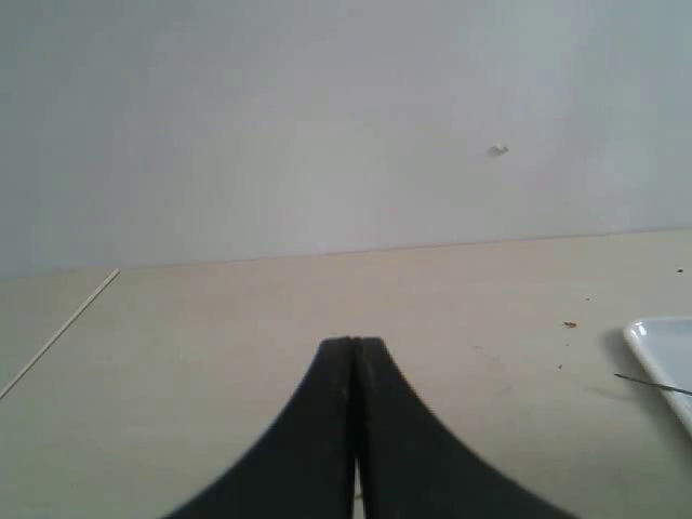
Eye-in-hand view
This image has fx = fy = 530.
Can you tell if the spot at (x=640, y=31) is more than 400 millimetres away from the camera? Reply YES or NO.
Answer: YES
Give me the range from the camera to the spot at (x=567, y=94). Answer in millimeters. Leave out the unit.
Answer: 599
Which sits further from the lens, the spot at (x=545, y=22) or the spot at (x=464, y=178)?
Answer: spot at (x=464, y=178)
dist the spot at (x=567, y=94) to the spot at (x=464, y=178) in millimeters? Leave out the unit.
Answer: 145
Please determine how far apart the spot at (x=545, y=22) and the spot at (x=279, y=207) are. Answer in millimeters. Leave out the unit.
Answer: 367
